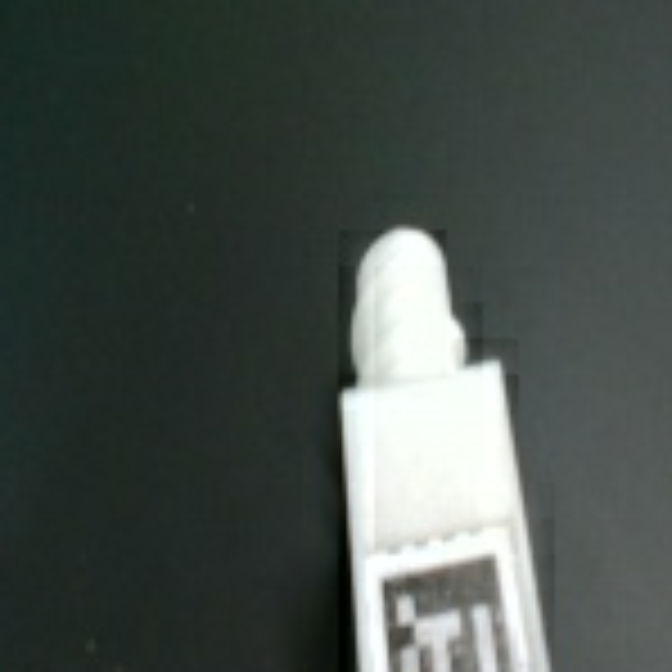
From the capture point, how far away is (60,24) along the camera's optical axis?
0.220m

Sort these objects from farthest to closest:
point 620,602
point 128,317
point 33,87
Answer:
point 33,87
point 128,317
point 620,602

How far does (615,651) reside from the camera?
0.143 metres

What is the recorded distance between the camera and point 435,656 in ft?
0.378

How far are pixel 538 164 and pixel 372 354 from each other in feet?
0.234

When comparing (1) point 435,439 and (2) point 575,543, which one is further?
(2) point 575,543

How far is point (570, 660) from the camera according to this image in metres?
0.143

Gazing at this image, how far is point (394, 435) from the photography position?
13.0cm

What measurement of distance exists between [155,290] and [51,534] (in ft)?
0.136

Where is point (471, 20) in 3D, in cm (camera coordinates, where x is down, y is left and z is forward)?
(-5.3, -4.0, 21.0)

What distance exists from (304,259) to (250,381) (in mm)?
24

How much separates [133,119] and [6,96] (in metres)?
0.037

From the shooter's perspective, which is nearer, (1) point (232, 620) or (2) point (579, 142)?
(1) point (232, 620)

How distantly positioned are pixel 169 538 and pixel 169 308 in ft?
0.120

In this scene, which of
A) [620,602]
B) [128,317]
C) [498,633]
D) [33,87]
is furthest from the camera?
[33,87]

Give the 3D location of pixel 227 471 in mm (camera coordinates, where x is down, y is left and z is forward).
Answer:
(17, 25, 163)

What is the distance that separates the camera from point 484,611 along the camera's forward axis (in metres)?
0.117

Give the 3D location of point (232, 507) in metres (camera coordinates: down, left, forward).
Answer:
(0.022, 0.023, 0.160)

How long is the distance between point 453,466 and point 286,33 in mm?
113

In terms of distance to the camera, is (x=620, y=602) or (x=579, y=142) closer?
(x=620, y=602)

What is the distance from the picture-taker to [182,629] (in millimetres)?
151

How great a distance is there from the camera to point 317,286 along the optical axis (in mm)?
180

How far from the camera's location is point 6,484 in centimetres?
16.6
